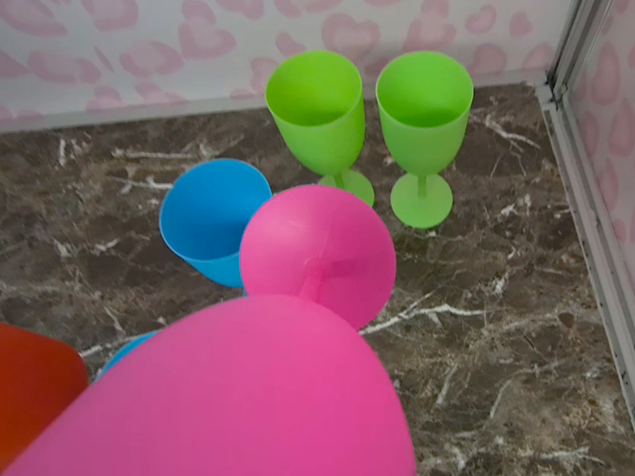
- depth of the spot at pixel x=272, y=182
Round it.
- 56 cm
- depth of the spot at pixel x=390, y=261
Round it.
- 20 cm
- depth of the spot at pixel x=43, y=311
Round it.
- 54 cm
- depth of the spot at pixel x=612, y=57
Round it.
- 47 cm
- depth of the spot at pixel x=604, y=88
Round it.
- 49 cm
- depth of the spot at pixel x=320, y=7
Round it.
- 53 cm
